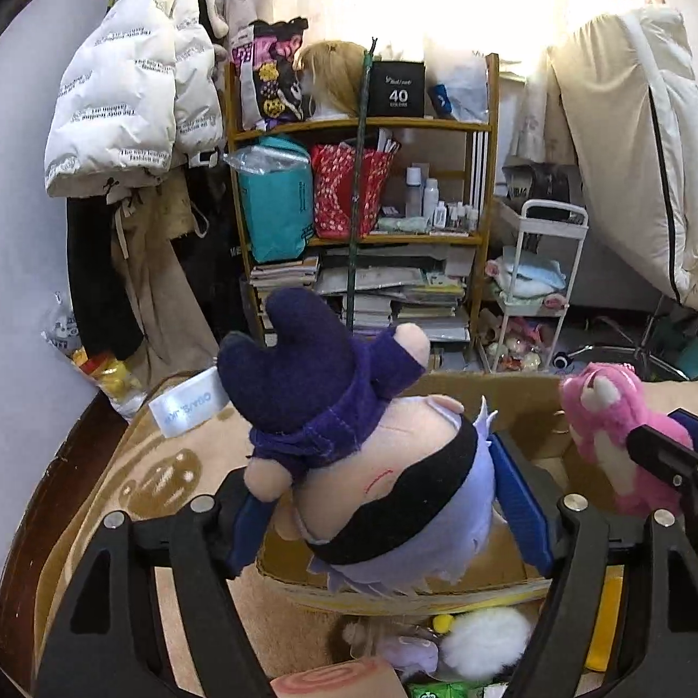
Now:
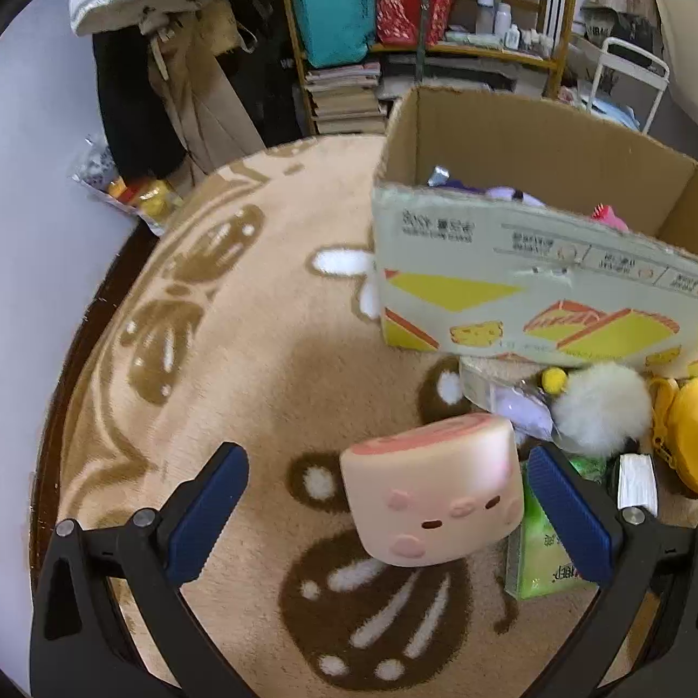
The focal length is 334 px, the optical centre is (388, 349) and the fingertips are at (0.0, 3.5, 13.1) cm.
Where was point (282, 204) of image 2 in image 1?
[216, 454]
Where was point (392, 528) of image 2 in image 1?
out of view
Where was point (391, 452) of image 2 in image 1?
[300, 693]
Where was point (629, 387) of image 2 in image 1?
[507, 625]
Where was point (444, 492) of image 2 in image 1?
out of view
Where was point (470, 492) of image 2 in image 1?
out of view
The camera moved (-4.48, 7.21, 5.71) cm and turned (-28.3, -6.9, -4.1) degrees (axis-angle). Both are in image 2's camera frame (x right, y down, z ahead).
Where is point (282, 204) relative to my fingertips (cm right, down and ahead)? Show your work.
Match in image 1: (216, 454)
Lens distortion: too large to triangulate
Depth by eye ≈ 27.5 cm
Right of the camera ≈ -9.7 cm
Down from the camera ≈ -13.3 cm
Offset = (right, down, depth) − fingertips = (-9.7, -13.3, 27.5) − (0.0, 3.5, 13.1) = (-9.7, -16.8, 14.4) cm
Between the fingers? no
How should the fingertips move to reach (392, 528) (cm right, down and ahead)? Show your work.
Match in image 1: out of view, so can't triangulate
Depth by eye ≈ 11.4 cm
Right of the camera ≈ 0.1 cm
Down from the camera ≈ 6.8 cm
Offset = (right, down, depth) − fingertips = (0.1, 6.8, 11.4) − (0.0, 3.5, 13.1) = (0.1, 3.3, -1.7) cm
Between the fingers? no
